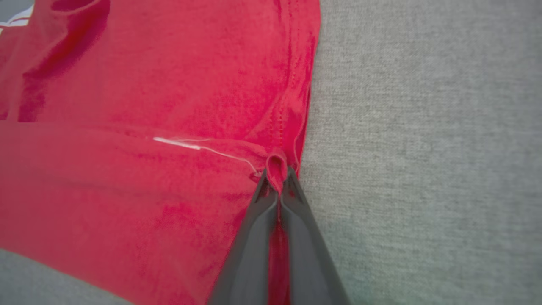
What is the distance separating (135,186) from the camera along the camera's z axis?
0.373 ft

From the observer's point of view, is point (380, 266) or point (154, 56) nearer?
point (380, 266)

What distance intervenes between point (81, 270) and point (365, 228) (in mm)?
156

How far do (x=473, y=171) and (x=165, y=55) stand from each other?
0.574ft

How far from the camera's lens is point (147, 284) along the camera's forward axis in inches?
4.07

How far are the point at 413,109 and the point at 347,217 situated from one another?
2.26 inches

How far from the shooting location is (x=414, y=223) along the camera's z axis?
83mm

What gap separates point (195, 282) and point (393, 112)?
0.400 feet

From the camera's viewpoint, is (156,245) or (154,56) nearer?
(156,245)

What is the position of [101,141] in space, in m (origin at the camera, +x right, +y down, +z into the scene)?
(-0.103, -0.006, 0.125)

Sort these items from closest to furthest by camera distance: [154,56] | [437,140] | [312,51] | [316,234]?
1. [316,234]
2. [437,140]
3. [312,51]
4. [154,56]

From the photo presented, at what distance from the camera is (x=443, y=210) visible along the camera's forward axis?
82 millimetres

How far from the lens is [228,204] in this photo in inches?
3.96

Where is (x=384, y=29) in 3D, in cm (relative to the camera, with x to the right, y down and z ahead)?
(6.0, -6.4, 10.7)

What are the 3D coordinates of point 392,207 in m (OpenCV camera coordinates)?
(0.051, 0.023, 0.086)

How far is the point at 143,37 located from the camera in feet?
0.470

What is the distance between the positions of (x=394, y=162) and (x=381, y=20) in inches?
3.02

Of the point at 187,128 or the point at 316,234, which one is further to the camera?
the point at 187,128

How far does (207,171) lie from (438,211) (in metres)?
0.103

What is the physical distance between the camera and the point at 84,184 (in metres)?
0.123

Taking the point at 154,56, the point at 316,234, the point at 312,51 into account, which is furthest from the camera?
the point at 154,56

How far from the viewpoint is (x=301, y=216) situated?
0.071 metres

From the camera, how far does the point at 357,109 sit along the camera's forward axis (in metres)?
0.099
